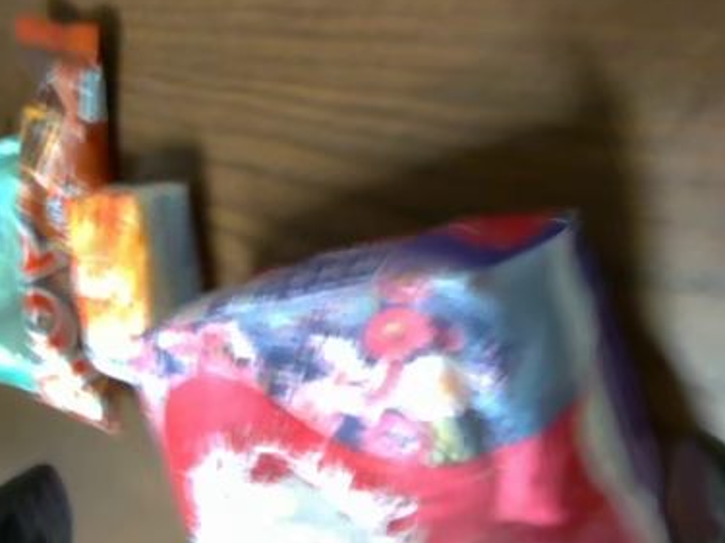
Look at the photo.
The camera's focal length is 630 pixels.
Operator: Robot, how far forward along the gripper's pointing direction is the bag @ (412, 431) from your fingertips?
(A) 5.6 centimeters (B) 11.5 centimeters (C) 2.7 centimeters (D) 1.3 centimeters
Robot: C
Operator: How far across, left or right, is the bag @ (412, 431) from the jaws (cm)?
Robot: Right: 1.2 centimeters
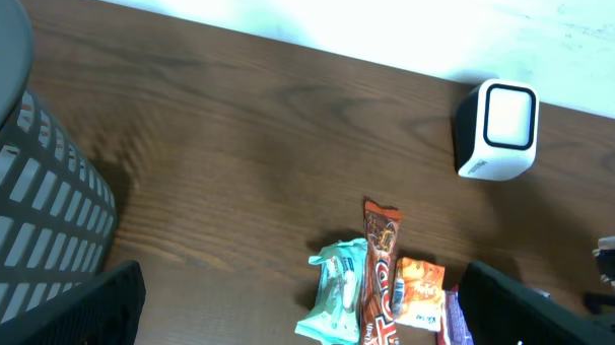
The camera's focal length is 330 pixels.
Operator: Robot, how far forward along the gripper's pointing direction is the grey slatted basket @ (29, 218) from your fingertips?
(A) 10.5 centimeters (B) 6.8 centimeters
Robot: A
Operator: How far across, left or right, is the grey slatted basket @ (29, 218) from the jaws?
(A) left: 17.7 centimeters (B) right: 17.7 centimeters
Robot: A
